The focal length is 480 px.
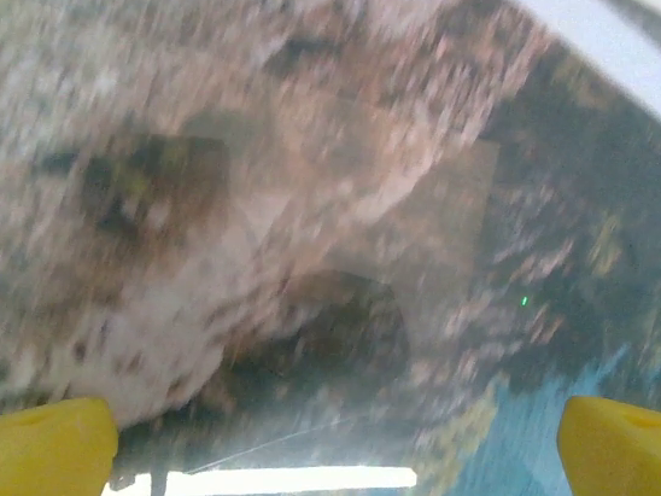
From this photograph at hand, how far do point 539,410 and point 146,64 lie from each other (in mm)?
132

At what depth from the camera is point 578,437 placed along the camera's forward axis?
8.7 centimetres

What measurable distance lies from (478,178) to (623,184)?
0.167 feet

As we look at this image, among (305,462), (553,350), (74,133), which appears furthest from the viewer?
(553,350)

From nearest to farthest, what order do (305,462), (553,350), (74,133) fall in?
(74,133) → (305,462) → (553,350)

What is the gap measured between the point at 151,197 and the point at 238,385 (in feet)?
0.144

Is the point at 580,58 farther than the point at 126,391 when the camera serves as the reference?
Yes

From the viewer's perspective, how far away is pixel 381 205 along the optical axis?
11.0 centimetres

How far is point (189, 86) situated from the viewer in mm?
93

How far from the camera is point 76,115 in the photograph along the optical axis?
87 millimetres

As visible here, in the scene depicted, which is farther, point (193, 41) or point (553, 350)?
point (553, 350)

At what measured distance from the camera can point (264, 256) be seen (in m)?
0.102

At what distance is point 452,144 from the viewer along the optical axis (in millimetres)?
115

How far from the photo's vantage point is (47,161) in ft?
0.281

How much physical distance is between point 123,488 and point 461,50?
12.4cm

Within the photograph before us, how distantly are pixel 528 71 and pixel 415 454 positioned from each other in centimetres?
10.2

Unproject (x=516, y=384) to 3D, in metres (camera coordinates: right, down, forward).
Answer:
(0.051, 0.037, 0.130)

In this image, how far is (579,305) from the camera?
13.5 centimetres

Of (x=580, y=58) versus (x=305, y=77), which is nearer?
(x=305, y=77)

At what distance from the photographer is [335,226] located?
0.107m

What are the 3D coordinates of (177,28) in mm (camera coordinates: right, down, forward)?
(-30, -43, 91)

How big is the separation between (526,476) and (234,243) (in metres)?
0.108

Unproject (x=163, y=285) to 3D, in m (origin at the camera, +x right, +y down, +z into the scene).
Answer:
(-0.034, 0.008, 0.095)
